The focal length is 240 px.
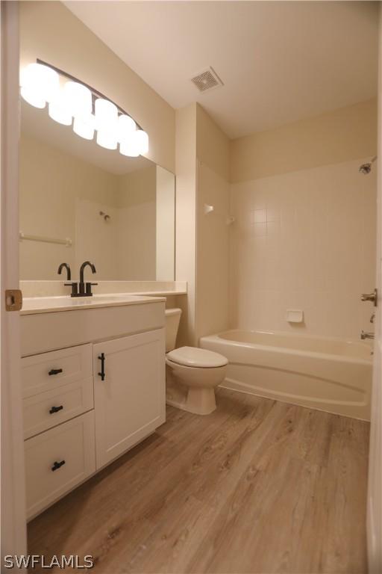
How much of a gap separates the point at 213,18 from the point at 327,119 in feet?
4.69

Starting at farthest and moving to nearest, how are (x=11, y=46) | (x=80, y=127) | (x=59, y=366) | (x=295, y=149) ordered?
(x=295, y=149) > (x=80, y=127) > (x=59, y=366) > (x=11, y=46)

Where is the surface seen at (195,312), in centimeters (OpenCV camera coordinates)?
(4, 24, 224)

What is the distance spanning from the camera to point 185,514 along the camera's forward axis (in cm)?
98

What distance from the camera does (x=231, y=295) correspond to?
2.83m

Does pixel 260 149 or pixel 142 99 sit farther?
pixel 260 149

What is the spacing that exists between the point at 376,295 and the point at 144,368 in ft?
3.60

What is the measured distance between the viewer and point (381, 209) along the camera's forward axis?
2.69ft

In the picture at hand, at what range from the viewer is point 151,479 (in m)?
1.16

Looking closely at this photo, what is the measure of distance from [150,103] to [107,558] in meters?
2.73

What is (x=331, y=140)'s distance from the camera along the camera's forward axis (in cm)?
230

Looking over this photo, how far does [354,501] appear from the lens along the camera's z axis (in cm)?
104

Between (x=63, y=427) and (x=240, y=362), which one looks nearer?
(x=63, y=427)

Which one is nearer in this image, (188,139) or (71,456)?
(71,456)

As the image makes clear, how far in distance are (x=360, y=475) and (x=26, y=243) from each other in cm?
209

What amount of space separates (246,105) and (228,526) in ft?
9.51

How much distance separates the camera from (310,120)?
2.38 meters

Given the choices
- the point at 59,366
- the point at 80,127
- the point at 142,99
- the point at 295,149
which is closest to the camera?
the point at 59,366

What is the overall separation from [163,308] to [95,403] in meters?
0.60

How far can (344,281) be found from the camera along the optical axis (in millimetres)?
2252

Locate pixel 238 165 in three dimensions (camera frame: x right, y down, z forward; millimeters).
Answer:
(541, -1385, 2779)

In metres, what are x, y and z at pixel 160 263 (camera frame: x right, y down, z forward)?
(-0.28, -0.22, 2.24)

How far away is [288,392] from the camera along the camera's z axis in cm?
191
